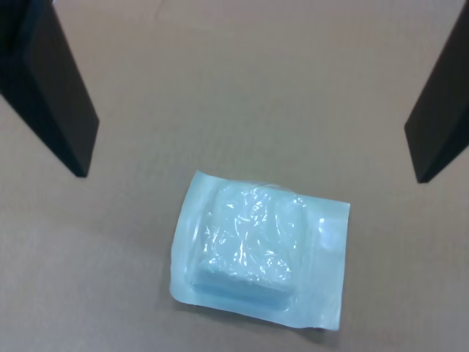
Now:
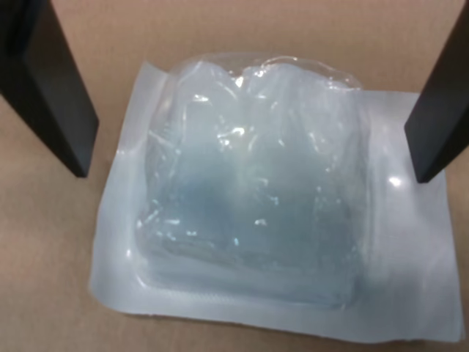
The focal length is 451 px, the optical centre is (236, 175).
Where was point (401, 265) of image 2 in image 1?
[317, 292]
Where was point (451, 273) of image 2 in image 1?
[340, 297]
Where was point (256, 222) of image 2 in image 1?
[249, 267]
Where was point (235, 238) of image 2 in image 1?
[239, 274]
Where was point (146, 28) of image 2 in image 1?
[197, 143]
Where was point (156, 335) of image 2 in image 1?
[196, 314]
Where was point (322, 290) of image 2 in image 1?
[276, 300]
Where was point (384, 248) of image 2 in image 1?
[310, 282]
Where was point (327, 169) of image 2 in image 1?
[284, 245]
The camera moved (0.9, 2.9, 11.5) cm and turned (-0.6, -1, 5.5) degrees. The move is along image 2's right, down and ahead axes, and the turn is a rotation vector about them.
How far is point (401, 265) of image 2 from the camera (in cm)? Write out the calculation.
Match in image 1: (317, 292)
Lens distortion: small
Without the rotation = (317, 292) rotated by (0.6, 1, -5.5) degrees = (336, 279)
Disparity in x = 336 − 401 = -65 px
Pixels from centre = 336 − 236 = 100 px
Depth = (focal length × move right − pixels from centre × move ahead) / disparity = (451 × 0.9 − 100 × 11.5) / (-65) = (405.9 − 1150) / (-65) = -744.1 / (-65) = 11.4 cm
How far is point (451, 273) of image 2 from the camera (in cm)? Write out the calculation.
Match in image 1: (340, 297)
Lens distortion: small
Without the rotation = (340, 297) rotated by (0.6, 1, -5.5) degrees = (359, 282)
Disparity in x = 359 − 451 = -92 px
Pixels from centre = 359 − 236 = 123 px
Depth = (focal length × move right − pixels from centre × move ahead) / disparity = (451 × 0.9 − 123 × 11.5) / (-92) = (405.9 − 1414.5) / (-92) = -1008.6 / (-92) = 11.0 cm
